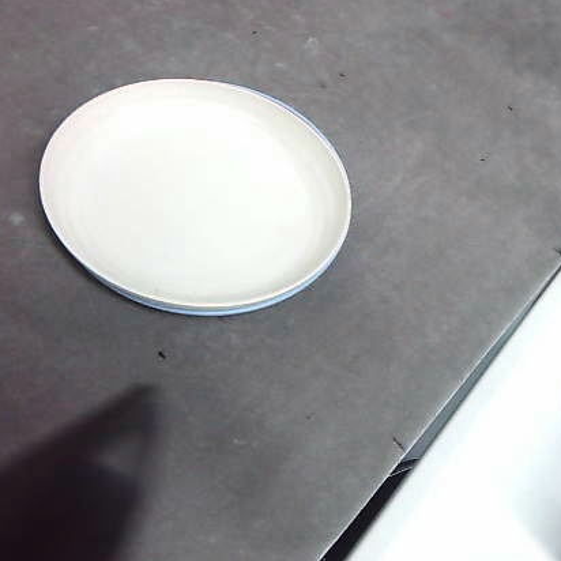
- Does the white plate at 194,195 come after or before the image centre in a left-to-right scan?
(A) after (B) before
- B
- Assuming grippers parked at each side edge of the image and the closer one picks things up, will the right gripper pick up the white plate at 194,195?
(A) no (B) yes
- A
